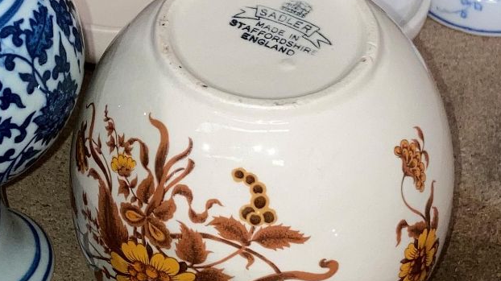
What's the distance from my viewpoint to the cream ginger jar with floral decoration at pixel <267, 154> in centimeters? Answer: 64
